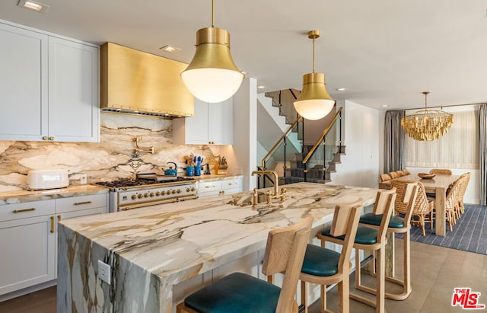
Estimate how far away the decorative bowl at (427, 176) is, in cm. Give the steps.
Edges: (417, 175), (435, 176)
Actual span ≈ 36.3 cm
Span in the image = √((435 − 417)² + (176 − 175)²) = 18 px
Focal length ≈ 300 px
Distance = focal length × actual span ÷ span in the image = 300 × 36.3 ÷ 18 = 605.0 cm
